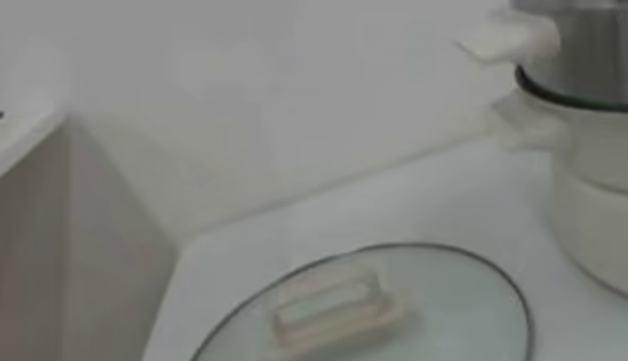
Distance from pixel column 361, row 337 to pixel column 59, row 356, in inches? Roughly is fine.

22 in

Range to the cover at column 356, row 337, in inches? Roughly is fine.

18 in

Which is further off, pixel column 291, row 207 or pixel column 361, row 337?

pixel column 291, row 207

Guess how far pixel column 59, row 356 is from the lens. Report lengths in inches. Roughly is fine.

33 in

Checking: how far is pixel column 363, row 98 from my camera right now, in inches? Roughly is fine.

28 in

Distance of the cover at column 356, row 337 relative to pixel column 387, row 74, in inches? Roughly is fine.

14 in

